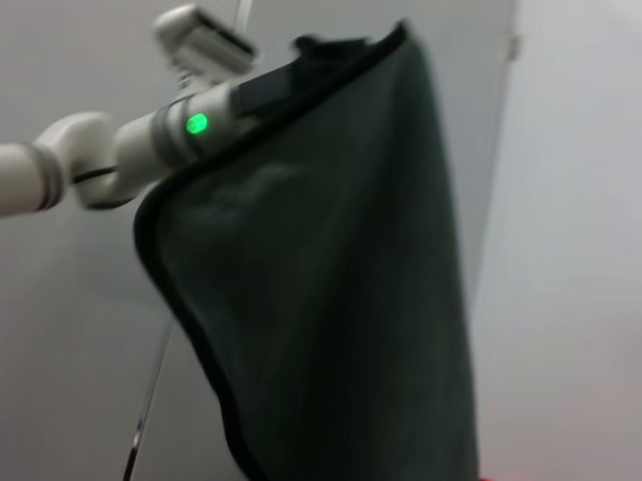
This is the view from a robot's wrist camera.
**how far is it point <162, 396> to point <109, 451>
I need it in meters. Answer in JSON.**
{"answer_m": 0.070}

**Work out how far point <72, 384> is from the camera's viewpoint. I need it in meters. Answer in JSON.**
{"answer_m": 0.599}

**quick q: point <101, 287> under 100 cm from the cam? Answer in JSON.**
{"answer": true}

